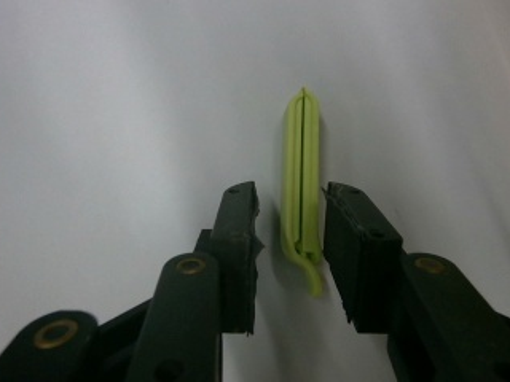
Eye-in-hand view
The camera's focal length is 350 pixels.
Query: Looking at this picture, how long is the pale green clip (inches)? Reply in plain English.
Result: Around 2.2 inches long.
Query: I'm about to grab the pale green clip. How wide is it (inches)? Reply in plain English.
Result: Close to 0.5 inches.
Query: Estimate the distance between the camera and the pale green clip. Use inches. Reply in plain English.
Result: Close to 4.3 inches.
